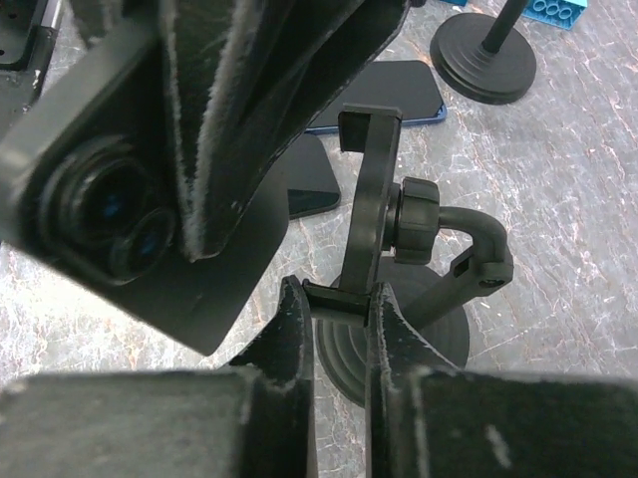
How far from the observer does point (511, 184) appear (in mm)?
381

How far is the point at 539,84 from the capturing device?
0.44 meters

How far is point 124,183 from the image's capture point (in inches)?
2.91

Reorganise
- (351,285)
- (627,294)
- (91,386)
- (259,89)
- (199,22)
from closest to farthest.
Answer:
(91,386) < (199,22) < (259,89) < (351,285) < (627,294)

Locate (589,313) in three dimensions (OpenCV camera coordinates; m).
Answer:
(0.225, 0.062, 0.340)

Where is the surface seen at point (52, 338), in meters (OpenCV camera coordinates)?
(-0.169, 0.063, 0.285)

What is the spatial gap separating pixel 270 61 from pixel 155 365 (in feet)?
0.83

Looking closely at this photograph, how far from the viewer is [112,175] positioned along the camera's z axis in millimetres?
70

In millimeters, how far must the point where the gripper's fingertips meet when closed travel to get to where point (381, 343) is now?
60

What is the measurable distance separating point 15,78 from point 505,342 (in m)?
0.44

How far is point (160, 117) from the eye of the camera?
0.08m

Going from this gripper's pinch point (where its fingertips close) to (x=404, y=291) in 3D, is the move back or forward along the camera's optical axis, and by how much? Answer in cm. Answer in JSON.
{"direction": "forward", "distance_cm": 17.0}

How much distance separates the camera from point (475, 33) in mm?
432

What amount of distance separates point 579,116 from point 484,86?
114mm

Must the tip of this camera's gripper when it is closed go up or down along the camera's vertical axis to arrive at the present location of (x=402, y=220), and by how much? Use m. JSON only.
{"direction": "up", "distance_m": 0.023}

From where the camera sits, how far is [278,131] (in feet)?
0.36

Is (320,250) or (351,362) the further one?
(320,250)

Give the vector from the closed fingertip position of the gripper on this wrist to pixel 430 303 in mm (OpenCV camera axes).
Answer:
(52, 18, 82)

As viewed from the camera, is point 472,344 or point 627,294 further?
point 627,294

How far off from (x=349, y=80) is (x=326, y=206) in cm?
23.4

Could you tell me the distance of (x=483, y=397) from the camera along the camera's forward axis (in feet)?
0.10

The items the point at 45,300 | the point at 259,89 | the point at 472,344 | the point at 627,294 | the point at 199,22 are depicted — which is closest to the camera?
the point at 199,22

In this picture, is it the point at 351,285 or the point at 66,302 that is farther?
the point at 66,302

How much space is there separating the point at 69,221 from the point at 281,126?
0.06 m

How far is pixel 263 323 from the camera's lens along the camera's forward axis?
30.5 cm

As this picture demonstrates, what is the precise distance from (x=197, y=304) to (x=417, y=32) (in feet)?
1.35

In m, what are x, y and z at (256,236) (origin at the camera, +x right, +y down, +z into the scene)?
(-0.023, -0.001, 0.167)
